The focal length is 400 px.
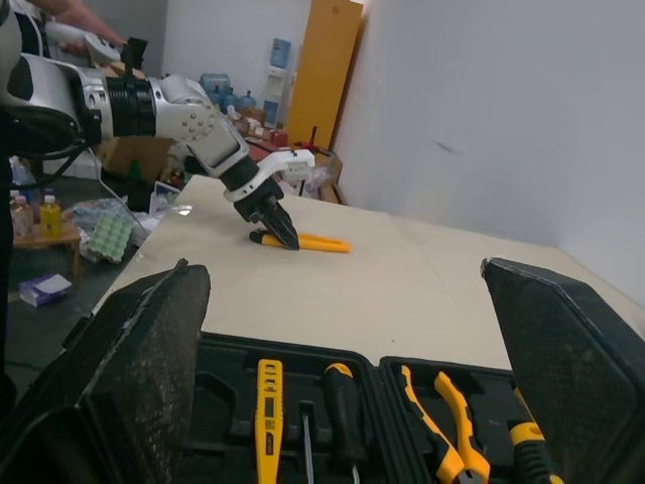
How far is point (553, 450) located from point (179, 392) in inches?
2.75

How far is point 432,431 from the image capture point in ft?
0.859

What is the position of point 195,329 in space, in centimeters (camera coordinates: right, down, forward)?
(-2.9, 2.0, 8.8)

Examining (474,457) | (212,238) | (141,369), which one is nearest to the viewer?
(141,369)

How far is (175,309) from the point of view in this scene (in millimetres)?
76

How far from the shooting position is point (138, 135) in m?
0.399

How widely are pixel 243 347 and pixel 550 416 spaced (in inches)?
10.11

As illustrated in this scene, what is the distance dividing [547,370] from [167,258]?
0.404 metres

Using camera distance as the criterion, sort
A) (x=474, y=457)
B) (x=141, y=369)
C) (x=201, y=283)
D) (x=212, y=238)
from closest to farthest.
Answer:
(x=141, y=369) → (x=201, y=283) → (x=474, y=457) → (x=212, y=238)

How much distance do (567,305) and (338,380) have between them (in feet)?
0.771

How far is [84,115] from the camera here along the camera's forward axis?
0.358m

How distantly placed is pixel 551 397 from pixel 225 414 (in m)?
0.227

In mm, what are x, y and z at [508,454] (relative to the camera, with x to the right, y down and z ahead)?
(125, 145, 267)

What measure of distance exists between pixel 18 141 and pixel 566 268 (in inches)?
30.76

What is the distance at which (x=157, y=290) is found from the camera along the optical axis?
74 millimetres

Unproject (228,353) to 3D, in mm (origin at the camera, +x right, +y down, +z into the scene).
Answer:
(-72, 84, 299)

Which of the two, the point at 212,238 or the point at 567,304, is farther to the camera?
the point at 212,238

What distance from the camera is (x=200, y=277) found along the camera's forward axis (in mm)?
94

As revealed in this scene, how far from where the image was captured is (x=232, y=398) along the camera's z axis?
0.262m

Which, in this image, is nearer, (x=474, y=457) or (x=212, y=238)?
(x=474, y=457)

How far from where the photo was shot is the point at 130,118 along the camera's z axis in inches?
15.13

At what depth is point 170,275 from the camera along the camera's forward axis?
0.083 meters

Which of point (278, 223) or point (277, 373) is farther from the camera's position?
point (278, 223)
